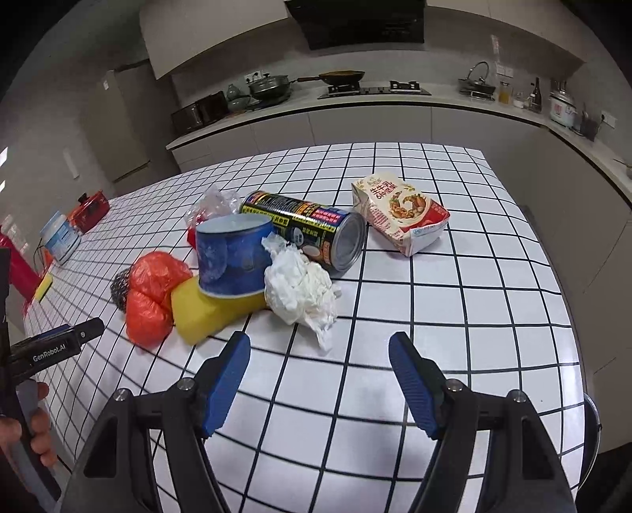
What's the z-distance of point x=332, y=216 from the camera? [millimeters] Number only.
196
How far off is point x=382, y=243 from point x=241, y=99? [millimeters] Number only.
2121
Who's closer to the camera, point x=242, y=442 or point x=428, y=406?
point x=428, y=406
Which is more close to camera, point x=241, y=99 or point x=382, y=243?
point x=382, y=243
